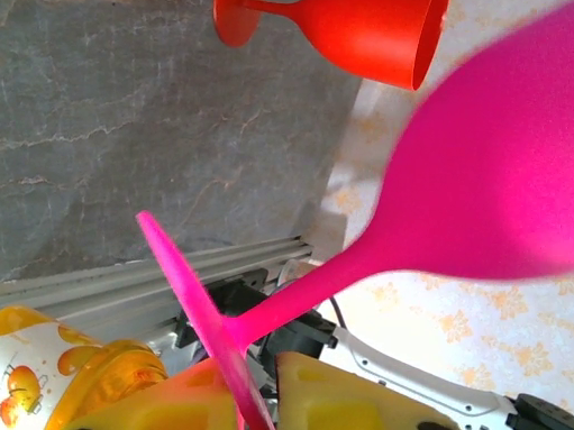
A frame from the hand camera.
the spot at pixel x=311, y=158 vs the spot at pixel x=98, y=382 farther:
The spot at pixel x=311, y=158.
3D dist the spot at pixel x=234, y=110 to the spot at pixel x=311, y=158:
26.5 centimetres.
camera range to the spot at pixel x=234, y=110:
43.4 centimetres.
viewer distance to the spot at pixel x=293, y=377:
7.8 centimetres.
the spot at pixel x=488, y=351 camera distance:
76.5 centimetres.
the spot at pixel x=488, y=351 ↔ the spot at pixel x=47, y=365 distance:
72.4 centimetres.
depth at the spot at pixel x=54, y=338:
24.9 centimetres.
the spot at pixel x=47, y=365 z distance from camera:
23.5 centimetres.
